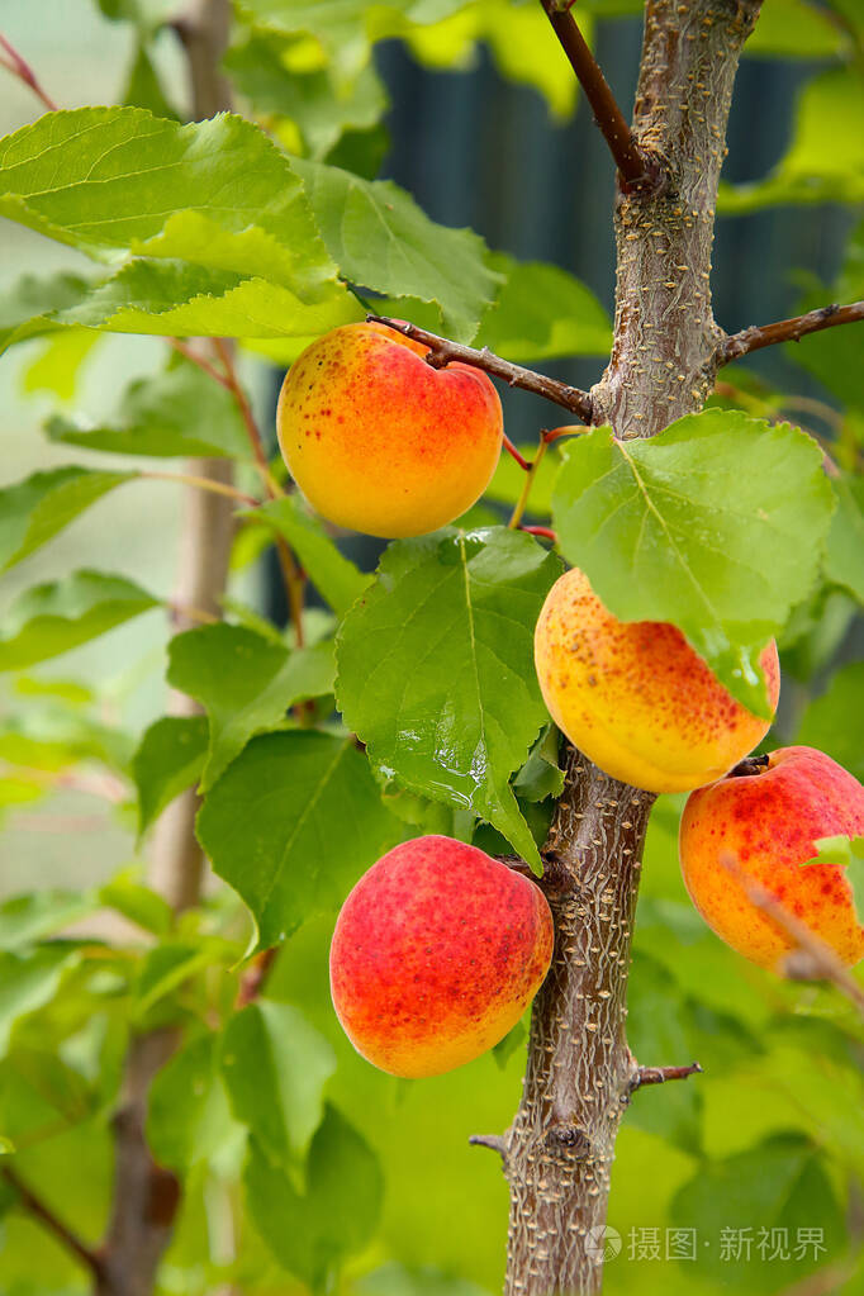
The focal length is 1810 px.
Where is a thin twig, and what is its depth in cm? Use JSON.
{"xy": [492, 368], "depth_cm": 36.5}
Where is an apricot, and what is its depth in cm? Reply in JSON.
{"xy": [640, 694], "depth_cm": 34.0}
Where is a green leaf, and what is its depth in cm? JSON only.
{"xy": [451, 668], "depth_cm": 37.9}
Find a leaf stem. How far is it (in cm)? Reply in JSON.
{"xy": [203, 485], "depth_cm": 57.3}
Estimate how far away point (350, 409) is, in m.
0.37
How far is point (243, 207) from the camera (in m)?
0.36
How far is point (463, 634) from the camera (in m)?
0.39
